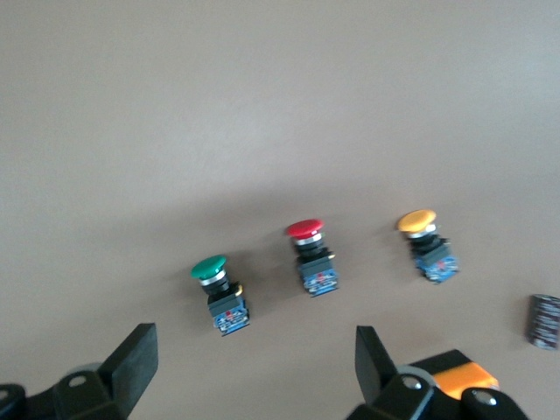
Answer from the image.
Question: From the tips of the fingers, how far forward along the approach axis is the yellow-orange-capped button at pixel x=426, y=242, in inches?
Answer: 8.5 inches

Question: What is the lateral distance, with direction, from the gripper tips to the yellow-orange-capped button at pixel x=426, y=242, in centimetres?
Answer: right 17.5 centimetres

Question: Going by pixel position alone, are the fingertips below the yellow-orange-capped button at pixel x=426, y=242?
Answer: yes

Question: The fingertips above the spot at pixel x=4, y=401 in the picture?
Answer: yes

